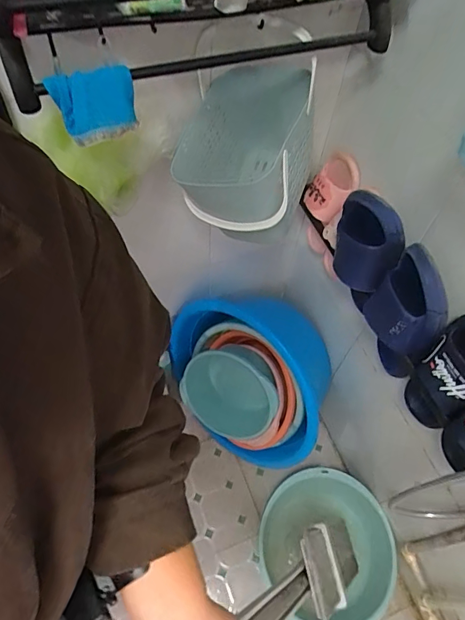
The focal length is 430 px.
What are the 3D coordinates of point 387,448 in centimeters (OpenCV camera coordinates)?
(37.5, 33.5, 103.0)

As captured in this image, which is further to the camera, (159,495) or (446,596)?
(446,596)

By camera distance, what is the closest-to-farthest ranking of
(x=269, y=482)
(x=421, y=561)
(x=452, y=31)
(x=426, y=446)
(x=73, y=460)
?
1. (x=73, y=460)
2. (x=452, y=31)
3. (x=426, y=446)
4. (x=421, y=561)
5. (x=269, y=482)

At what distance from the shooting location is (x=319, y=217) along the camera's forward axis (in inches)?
35.16

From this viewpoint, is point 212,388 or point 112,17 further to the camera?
point 212,388

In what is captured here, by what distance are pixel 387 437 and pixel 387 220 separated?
0.585m

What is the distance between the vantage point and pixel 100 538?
1.076ft

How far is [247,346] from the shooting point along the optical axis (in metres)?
1.215

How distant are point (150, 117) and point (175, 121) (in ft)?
0.129

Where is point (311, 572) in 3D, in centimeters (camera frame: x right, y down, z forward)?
(13.4, 44.3, 71.8)

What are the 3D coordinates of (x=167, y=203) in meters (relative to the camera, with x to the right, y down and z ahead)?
(-0.137, -0.225, 0.901)

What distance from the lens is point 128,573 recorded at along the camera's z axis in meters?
0.328

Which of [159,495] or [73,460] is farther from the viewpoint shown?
[159,495]

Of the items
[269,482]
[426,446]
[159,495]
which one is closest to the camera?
[159,495]

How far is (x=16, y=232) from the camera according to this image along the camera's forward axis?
0.575ft

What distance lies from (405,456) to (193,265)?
0.669 meters

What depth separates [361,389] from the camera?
42.26 inches

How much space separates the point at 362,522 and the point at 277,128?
98.6cm

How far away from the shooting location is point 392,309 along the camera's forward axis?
753 millimetres

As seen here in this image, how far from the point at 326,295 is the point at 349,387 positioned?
0.252m

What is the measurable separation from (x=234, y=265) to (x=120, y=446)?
2.498ft

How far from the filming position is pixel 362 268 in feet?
2.444

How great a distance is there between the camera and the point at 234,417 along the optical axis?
1.326m
